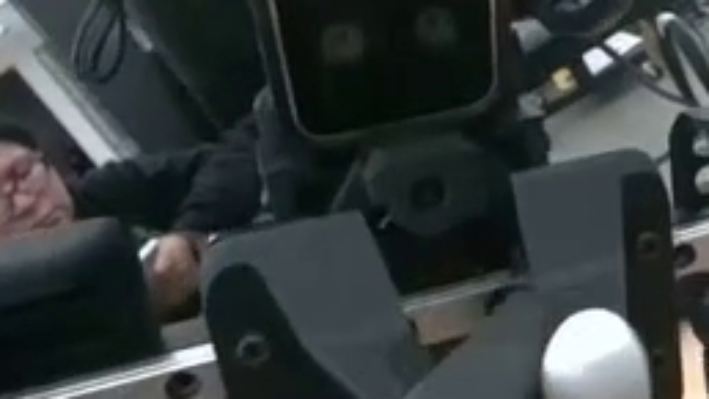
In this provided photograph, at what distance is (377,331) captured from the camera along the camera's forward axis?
15.0 centimetres

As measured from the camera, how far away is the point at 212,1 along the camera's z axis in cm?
23.4

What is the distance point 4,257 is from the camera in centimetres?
17.4

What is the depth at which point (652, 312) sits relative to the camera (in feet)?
0.53

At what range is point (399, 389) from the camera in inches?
5.47

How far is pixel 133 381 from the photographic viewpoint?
174 mm

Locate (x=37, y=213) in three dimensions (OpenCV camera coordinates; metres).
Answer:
(-0.370, 0.015, 1.173)

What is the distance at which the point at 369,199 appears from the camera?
183 mm

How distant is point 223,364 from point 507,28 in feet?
0.28

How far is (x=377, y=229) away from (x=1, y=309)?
2.65 inches

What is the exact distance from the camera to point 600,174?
0.16m

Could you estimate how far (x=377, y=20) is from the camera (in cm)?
17.9

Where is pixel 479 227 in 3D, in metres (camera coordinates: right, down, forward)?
(0.026, 0.006, 0.183)

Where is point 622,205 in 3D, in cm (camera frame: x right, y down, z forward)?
(4.9, 0.1, 15.8)
